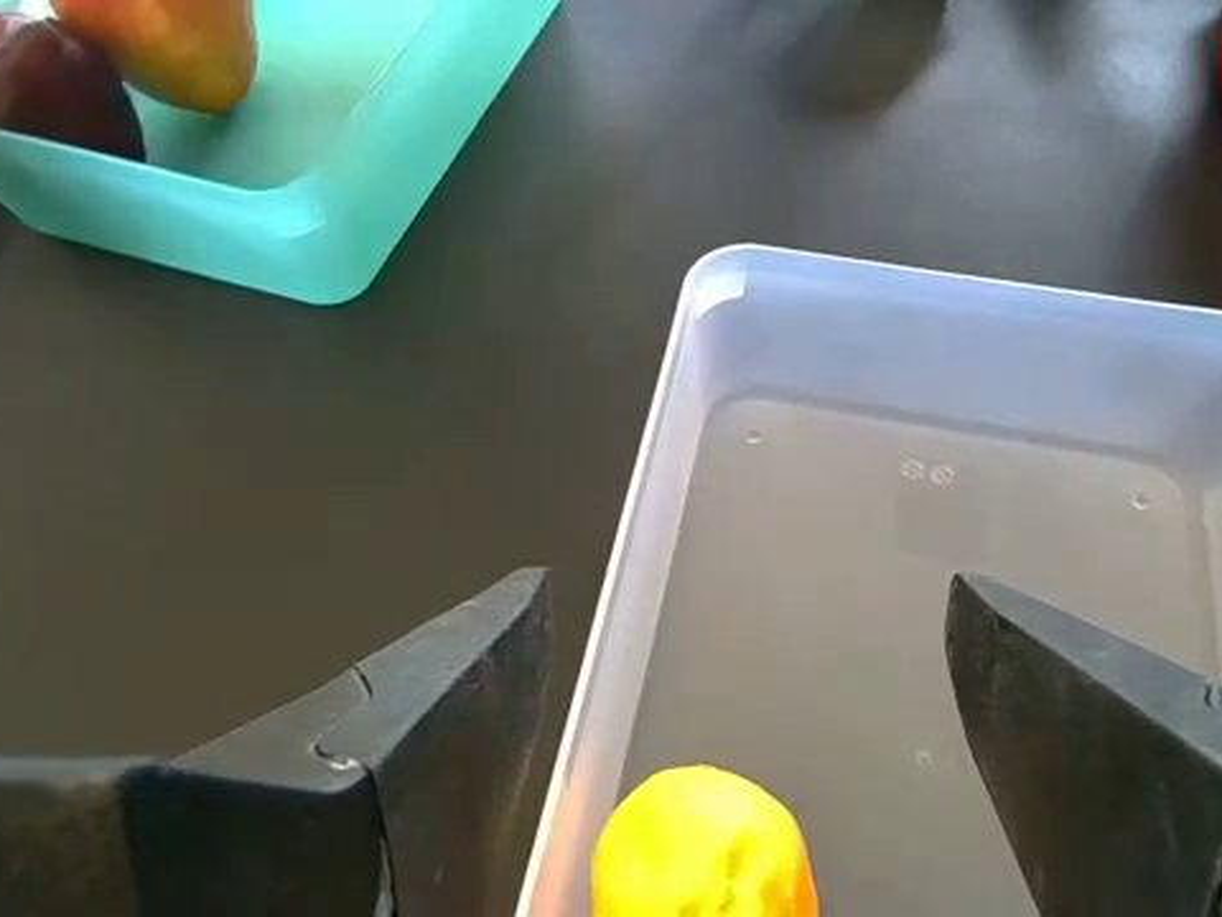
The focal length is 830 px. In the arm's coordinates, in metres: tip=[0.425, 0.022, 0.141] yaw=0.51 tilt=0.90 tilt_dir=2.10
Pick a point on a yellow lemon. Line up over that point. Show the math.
Yellow lemon: at (706, 854)
Going straight down, the gripper lands at: (717, 777)
Error right in the picture ≈ -0.004 m
Error up in the picture ≈ -0.019 m
Picture right, in the arm's axes = (cos(yaw), sin(yaw)) = (cos(0.51), sin(0.51)) = (0.873, 0.488)
Picture up, in the arm's axes = (-sin(yaw), cos(yaw)) = (-0.488, 0.873)
Move = error right × picture right + error up × picture up = -0.004 × (0.873, 0.488) + (-0.019) × (-0.488, 0.873) = (0.006, -0.019) m
New position = tip + move = (0.425, 0.022) + (0.006, -0.019) = (0.431, 0.003) m
Length of the move = √(0.006² + (-0.019)²) = 0.01992 m
Lined up to begin with (within 0.02 m)? 0.01992 < 0.02, so yes
